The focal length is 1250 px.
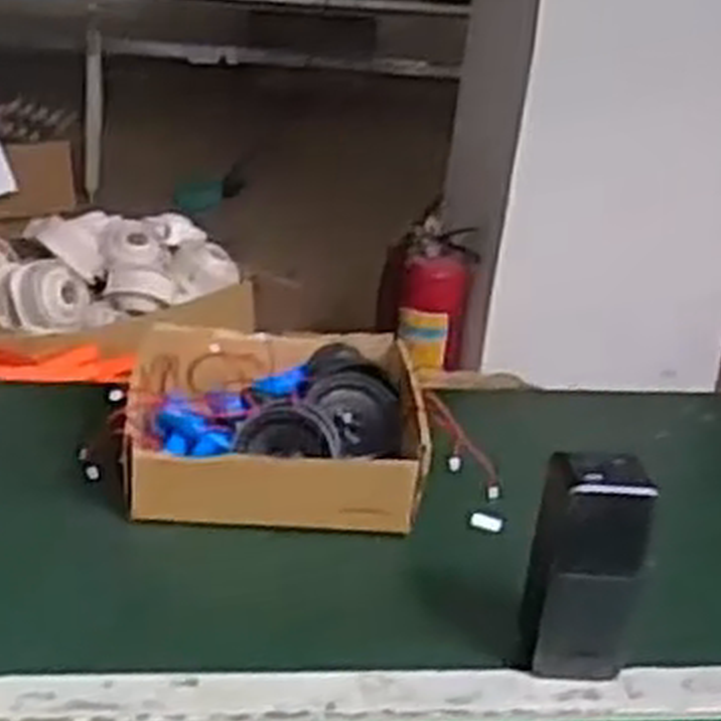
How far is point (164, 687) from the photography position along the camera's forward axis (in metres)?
0.69

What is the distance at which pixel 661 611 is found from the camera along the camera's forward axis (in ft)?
6.67

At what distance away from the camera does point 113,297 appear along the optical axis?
2.21 meters

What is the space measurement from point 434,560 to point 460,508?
42 millimetres

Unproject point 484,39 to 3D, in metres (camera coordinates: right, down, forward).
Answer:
(0.232, -0.610, 2.446)

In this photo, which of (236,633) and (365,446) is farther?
(365,446)

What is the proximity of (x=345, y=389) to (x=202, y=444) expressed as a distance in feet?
0.39

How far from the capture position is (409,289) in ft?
8.89

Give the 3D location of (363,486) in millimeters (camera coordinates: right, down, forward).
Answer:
(1, 86, 852)

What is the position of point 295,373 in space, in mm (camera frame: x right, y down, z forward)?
(-52, 11, 988)

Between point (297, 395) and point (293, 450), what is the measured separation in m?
0.08

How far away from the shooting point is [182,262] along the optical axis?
7.661 ft

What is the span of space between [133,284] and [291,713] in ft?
5.22

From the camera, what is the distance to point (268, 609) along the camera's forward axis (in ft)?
2.74

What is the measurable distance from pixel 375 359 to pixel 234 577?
236 millimetres

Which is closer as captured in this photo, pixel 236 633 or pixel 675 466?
pixel 236 633

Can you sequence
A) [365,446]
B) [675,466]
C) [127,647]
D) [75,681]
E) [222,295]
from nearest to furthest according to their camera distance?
[75,681], [127,647], [365,446], [675,466], [222,295]

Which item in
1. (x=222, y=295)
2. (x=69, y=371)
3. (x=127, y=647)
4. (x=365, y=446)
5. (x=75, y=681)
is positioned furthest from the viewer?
(x=222, y=295)

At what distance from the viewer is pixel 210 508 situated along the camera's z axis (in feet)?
2.75

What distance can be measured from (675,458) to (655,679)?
1194 millimetres

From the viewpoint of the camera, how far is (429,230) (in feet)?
8.96

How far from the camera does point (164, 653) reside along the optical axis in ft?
2.63
